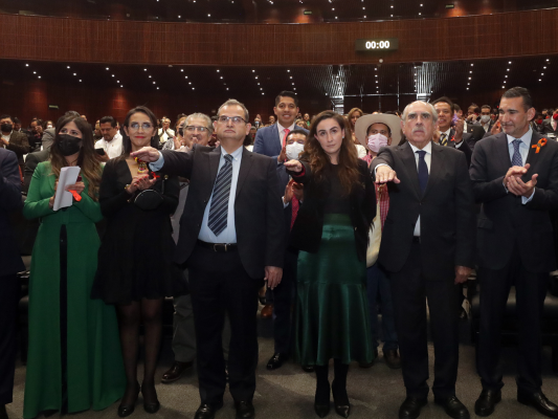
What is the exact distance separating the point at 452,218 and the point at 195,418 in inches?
69.5

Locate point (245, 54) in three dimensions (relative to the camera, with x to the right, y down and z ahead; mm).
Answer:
(-958, -4513, 14435)

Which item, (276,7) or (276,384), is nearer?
(276,384)

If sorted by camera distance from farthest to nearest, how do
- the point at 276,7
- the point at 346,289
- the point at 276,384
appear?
the point at 276,7
the point at 276,384
the point at 346,289

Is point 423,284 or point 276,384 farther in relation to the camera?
point 276,384

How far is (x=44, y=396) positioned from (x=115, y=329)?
0.49 m

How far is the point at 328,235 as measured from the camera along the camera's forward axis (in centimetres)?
255

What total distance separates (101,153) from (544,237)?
2.59 meters

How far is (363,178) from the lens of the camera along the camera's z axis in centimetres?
259

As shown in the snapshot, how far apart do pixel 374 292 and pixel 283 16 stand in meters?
15.4

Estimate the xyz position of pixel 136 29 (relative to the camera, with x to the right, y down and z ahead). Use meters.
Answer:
(-4.07, -5.17, 14.49)

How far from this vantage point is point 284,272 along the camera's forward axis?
3527mm

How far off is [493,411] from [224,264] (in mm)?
1686

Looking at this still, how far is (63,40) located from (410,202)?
14279mm

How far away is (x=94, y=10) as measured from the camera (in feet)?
56.1

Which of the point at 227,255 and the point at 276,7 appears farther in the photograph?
the point at 276,7

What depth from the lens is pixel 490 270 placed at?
8.65 feet

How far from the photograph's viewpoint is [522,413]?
2.58 meters

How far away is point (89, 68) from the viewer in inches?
597

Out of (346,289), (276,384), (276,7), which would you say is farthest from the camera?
(276,7)

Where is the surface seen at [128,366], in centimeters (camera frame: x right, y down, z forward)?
(-84, 88, 283)

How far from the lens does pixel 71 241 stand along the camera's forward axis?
280cm

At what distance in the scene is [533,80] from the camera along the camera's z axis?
52.2 feet
